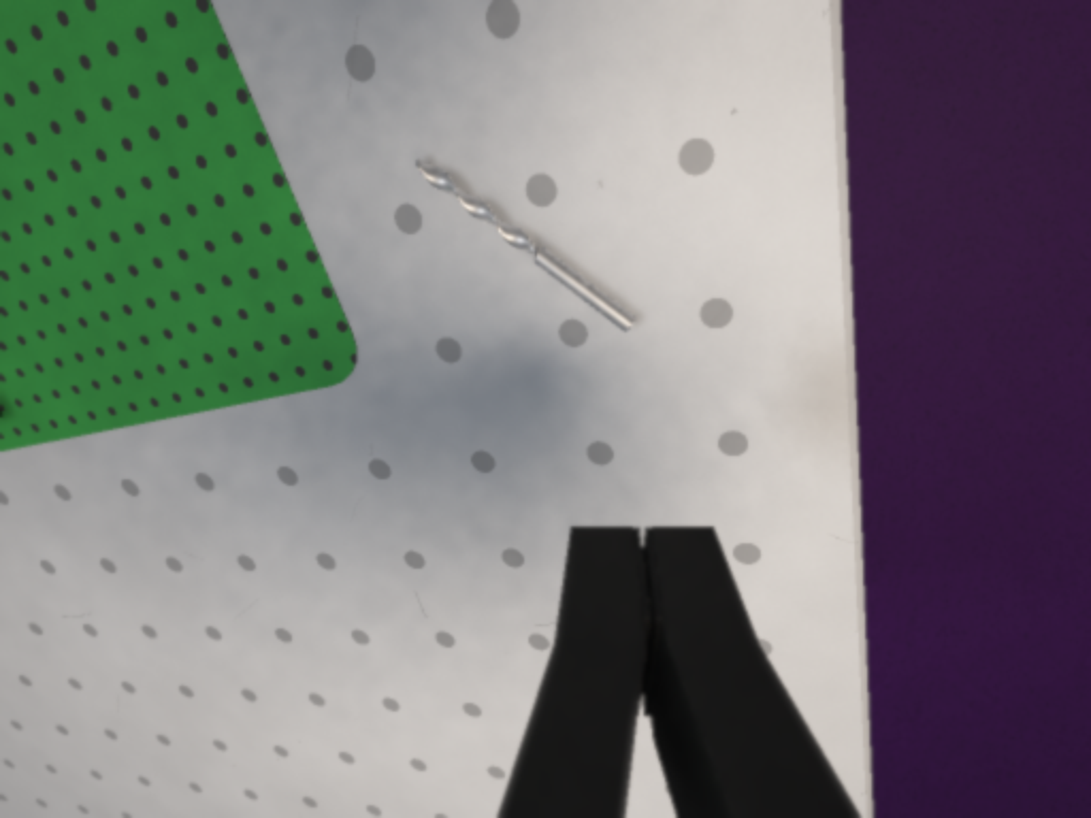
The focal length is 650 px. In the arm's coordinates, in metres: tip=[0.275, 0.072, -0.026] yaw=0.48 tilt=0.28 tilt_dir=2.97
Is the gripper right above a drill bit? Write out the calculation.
Drill bit: at (525, 243)
Going straight down, the gripper lands at: (675, 388)
Error right in the picture ≈ -0.035 m
Error up in the picture ≈ 0.034 m
Picture right, in the arm's axes = (cos(yaw), sin(yaw)) = (cos(0.48), sin(0.48)) = (0.887, 0.462)
Picture up, in the arm's axes = (-sin(yaw), cos(yaw)) = (-0.462, 0.887)
Move = error right * picture right + error up * picture up = -0.035 * (0.887, 0.462) + 0.034 * (-0.462, 0.887) = (-0.047, 0.014) m
New position = tip + move = (0.275, 0.072) + (-0.047, 0.014) = (0.228, 0.086) m
Length of the move = sqrt((-0.047)^2 + 0.014^2) = 0.049 m
Lined up (within 0.02 m)? 0.049 >= 0.02, so no
